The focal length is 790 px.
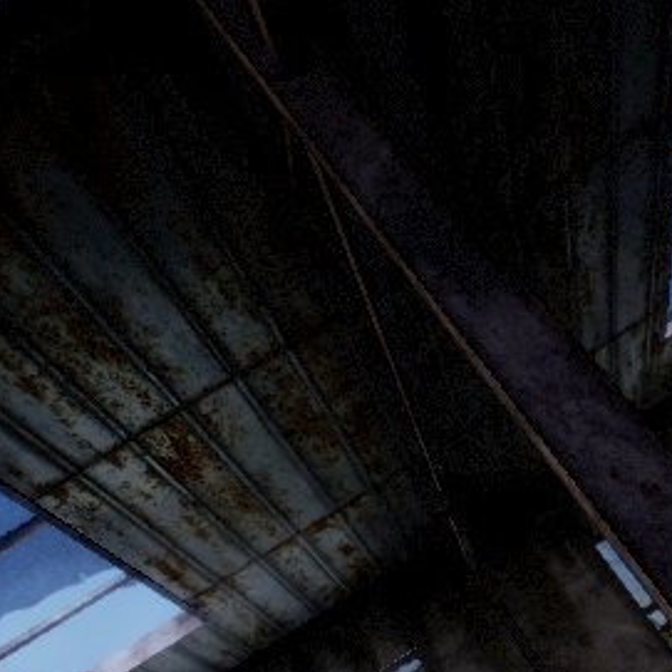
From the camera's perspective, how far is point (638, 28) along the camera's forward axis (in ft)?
18.9

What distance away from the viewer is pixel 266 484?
7.47 meters

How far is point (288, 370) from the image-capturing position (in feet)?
21.4

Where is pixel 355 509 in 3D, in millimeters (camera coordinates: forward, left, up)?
(8573, -226, -1934)

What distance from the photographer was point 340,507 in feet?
27.5

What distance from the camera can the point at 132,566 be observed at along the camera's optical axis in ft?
24.2

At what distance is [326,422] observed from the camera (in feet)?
23.7

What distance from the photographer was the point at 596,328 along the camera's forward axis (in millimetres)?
8298

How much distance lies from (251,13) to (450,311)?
1421 mm

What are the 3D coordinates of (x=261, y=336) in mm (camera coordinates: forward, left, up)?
(6098, 562, -26)

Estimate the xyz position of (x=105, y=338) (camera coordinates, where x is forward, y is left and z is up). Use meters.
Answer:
(5.42, 1.56, -0.04)

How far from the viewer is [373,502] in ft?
28.3

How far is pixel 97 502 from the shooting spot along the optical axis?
6526 millimetres
